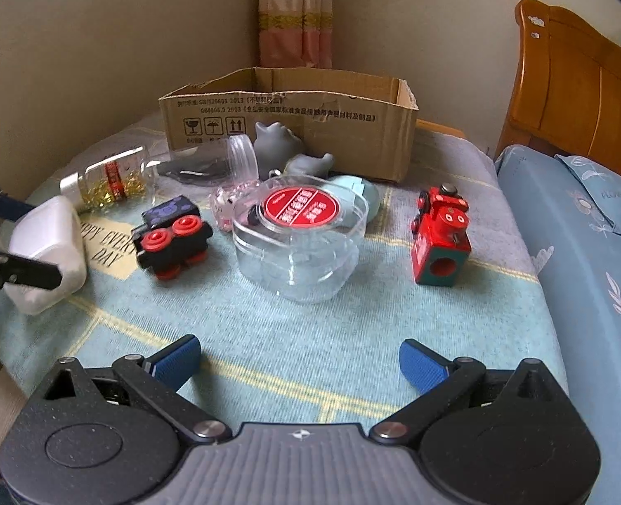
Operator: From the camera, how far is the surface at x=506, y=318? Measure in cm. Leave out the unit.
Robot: 17.1
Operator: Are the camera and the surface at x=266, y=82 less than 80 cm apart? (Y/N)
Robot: Y
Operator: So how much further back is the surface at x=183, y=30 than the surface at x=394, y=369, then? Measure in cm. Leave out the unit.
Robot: 39.1
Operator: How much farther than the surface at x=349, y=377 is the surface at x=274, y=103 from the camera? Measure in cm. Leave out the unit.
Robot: 11.0
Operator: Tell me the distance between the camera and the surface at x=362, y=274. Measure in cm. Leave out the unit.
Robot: 19.6
